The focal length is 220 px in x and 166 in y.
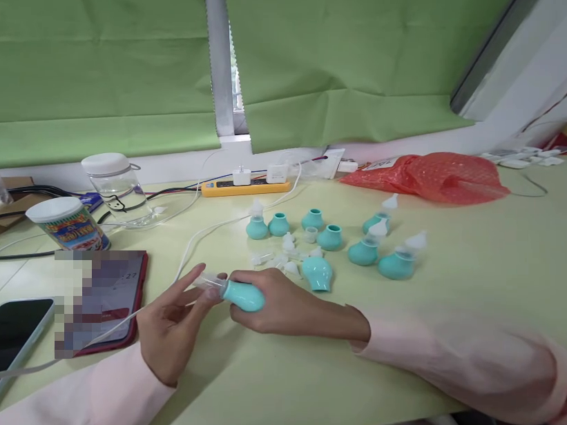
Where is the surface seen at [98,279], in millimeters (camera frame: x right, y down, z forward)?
(-268, 131, 272)

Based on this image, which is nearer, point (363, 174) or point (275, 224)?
point (275, 224)

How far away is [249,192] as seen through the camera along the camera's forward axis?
530 millimetres

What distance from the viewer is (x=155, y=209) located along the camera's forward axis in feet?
1.44

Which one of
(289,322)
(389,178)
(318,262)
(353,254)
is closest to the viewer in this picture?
(289,322)

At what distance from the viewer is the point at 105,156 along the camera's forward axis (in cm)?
28.6

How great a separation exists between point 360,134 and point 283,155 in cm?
21.2

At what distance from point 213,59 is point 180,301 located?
626mm

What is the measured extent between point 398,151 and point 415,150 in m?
0.05

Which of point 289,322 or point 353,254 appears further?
point 353,254

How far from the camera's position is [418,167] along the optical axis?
518 mm

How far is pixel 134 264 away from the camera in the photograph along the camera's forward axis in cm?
29.7

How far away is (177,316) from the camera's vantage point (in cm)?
20.2

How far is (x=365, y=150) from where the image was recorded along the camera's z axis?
72.4 centimetres

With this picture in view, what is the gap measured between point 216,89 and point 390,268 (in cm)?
60.2

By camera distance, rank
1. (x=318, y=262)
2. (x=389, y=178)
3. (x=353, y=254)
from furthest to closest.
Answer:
1. (x=389, y=178)
2. (x=353, y=254)
3. (x=318, y=262)

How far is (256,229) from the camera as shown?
38.4 cm

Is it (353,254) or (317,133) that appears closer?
(353,254)

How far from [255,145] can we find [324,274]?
43.9 centimetres

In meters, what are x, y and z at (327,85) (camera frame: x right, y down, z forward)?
(0.093, -0.372, 0.506)

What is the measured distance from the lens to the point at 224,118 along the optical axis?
1.804 feet

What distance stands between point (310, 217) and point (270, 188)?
0.570 feet

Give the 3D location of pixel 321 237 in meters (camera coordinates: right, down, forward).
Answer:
(0.055, 0.053, 0.384)
